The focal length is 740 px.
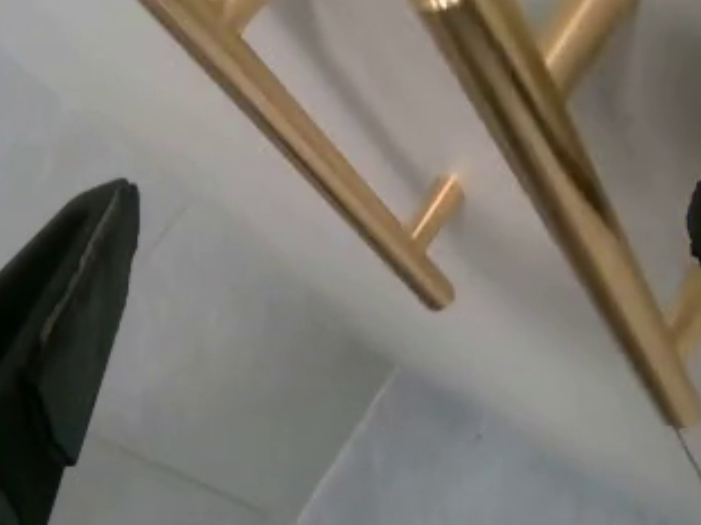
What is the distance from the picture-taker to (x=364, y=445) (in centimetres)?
88.2

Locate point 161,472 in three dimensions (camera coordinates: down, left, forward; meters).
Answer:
(0.197, 0.178, 0.712)

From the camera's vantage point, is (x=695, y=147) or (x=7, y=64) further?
(x=7, y=64)

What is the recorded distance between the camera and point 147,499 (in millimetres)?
714

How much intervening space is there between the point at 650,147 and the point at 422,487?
0.726 metres

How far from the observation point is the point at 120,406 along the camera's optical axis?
651 millimetres

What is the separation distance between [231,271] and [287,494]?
0.311 m

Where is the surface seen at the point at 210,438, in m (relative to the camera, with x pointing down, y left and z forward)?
(0.171, 0.136, 0.737)

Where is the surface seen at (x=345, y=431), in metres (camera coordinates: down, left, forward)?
(0.196, 0.004, 0.875)

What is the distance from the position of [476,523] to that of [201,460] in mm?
287

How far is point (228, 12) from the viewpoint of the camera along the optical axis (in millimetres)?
154

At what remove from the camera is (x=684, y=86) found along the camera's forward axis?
0.411ft

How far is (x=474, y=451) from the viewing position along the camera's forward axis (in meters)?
0.806

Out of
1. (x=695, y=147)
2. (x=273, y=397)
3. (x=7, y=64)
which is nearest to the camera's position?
(x=695, y=147)

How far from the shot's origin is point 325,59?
0.656 ft

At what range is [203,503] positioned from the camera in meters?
0.767

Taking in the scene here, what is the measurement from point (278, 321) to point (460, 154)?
542 millimetres

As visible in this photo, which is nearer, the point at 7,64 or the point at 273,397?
the point at 7,64

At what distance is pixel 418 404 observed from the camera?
0.866 m

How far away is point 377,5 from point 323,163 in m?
0.042

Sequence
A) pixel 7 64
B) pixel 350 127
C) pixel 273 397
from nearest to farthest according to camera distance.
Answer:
1. pixel 350 127
2. pixel 7 64
3. pixel 273 397

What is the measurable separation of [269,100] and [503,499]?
683 mm
